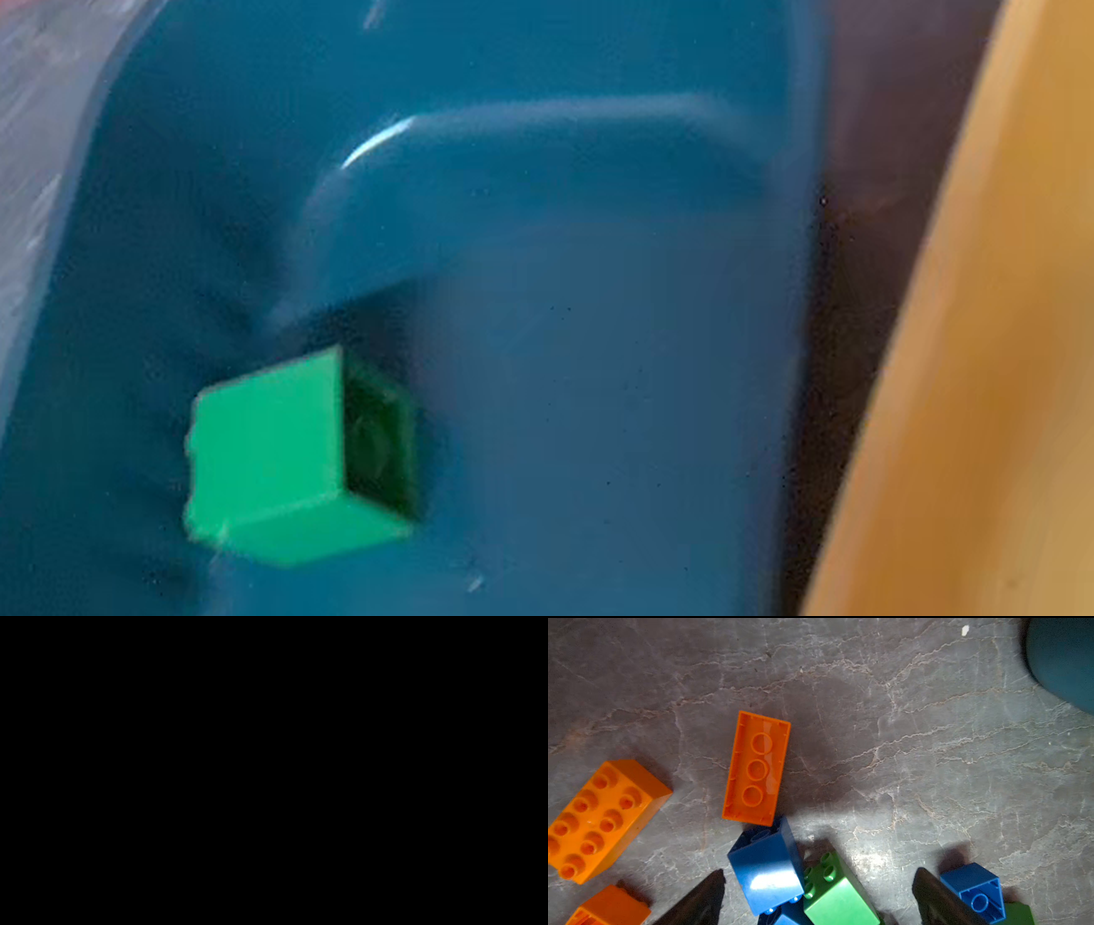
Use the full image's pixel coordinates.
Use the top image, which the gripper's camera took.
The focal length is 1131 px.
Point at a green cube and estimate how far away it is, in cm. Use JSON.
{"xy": [307, 457], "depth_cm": 23.8}
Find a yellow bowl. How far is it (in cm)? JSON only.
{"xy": [1017, 280], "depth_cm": 19.2}
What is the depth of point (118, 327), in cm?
25.1
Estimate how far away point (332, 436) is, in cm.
23.7
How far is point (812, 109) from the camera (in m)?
0.18
